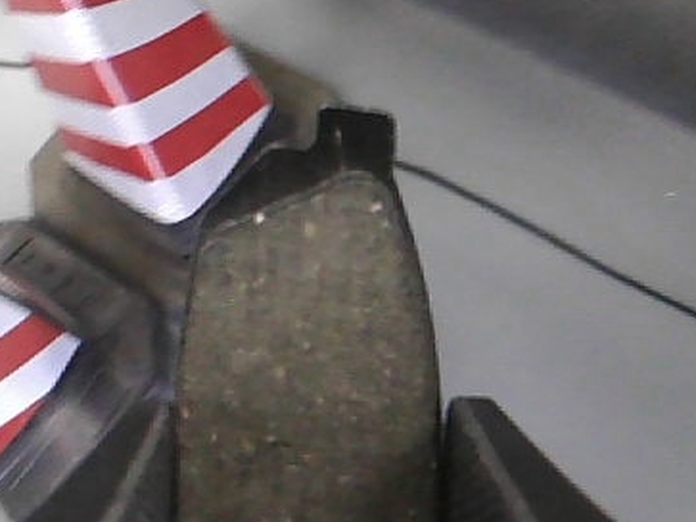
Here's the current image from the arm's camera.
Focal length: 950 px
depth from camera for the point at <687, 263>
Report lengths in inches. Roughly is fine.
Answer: Roughly 46 in.
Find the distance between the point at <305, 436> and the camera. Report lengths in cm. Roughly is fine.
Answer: Roughly 11 cm.
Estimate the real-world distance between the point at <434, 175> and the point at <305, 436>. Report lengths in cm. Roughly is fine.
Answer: Roughly 115 cm.
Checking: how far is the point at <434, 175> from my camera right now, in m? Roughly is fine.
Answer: Roughly 1.26 m.
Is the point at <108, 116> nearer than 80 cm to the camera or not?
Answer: No.
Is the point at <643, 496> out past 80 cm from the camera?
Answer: Yes.
